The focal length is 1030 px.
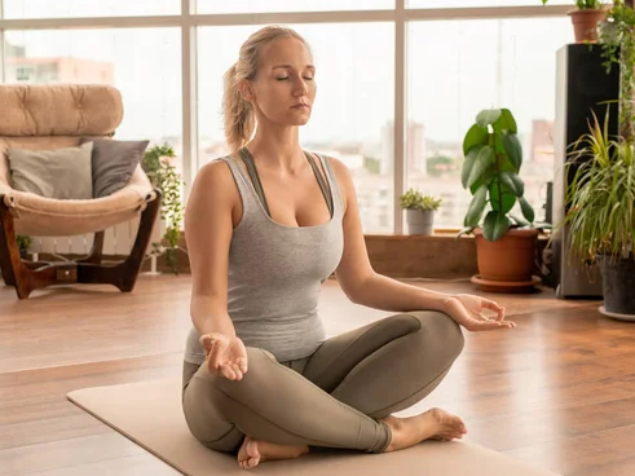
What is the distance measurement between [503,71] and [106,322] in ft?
9.05

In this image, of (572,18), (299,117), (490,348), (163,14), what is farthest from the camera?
(163,14)

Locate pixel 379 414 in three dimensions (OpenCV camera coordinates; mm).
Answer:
(141, 401, 2355)

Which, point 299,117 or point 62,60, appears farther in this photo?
point 62,60

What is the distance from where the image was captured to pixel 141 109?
6.29m

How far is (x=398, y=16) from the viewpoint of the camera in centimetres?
585

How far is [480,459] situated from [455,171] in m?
3.71

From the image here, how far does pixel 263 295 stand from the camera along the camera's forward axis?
92.5 inches

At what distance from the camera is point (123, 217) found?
512cm

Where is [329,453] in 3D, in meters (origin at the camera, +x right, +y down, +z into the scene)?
(0.03, 0.50, 2.39)

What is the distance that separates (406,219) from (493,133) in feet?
2.58

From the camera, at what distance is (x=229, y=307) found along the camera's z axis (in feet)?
7.78

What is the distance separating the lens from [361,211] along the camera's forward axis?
6.06 m

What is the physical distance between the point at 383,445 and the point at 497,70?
3.85 m

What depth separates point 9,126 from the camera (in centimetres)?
554

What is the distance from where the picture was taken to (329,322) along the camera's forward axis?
4.41 meters

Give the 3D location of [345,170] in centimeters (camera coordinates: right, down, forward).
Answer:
(7, -17, 258)

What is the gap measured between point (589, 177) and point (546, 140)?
0.83 m

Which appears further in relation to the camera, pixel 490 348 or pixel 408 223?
pixel 408 223

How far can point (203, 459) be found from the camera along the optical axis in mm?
2364

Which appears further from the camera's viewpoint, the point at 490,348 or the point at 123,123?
the point at 123,123

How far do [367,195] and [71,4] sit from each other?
7.06ft

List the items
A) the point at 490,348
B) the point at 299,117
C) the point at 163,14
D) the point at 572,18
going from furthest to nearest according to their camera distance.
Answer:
the point at 163,14, the point at 572,18, the point at 490,348, the point at 299,117
